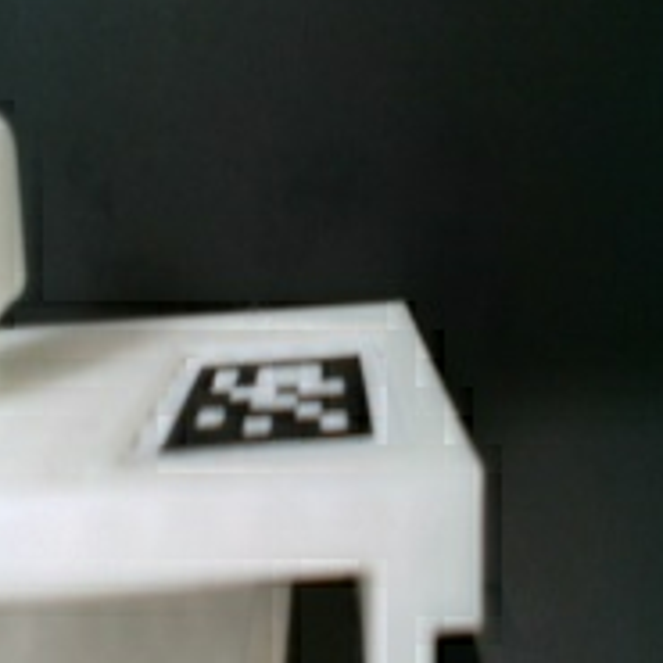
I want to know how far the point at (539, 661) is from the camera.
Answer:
That's 10 cm.
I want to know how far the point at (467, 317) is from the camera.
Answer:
That's 9 cm.
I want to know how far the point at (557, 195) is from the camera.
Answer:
That's 9 cm.
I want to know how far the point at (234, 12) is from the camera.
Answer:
That's 9 cm.
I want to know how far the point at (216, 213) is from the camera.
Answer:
That's 9 cm.
